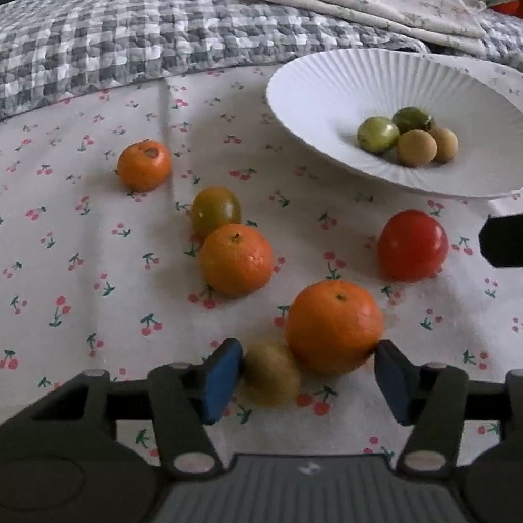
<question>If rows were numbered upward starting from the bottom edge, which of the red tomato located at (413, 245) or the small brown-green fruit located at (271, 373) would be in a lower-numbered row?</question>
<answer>the small brown-green fruit</answer>
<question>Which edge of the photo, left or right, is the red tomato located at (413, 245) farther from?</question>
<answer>left</answer>
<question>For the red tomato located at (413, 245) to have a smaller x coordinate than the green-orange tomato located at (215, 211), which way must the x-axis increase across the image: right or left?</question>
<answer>left</answer>
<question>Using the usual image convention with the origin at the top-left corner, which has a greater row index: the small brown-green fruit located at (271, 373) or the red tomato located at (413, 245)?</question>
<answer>the small brown-green fruit</answer>
